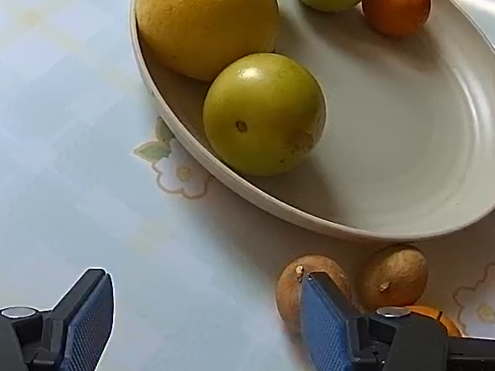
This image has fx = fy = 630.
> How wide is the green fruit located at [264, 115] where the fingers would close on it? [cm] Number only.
4.6
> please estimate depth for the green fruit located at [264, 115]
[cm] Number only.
22.4
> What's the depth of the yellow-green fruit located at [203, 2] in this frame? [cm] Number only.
23.7
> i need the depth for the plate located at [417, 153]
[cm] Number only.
28.6
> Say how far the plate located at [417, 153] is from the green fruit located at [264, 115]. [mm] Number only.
102
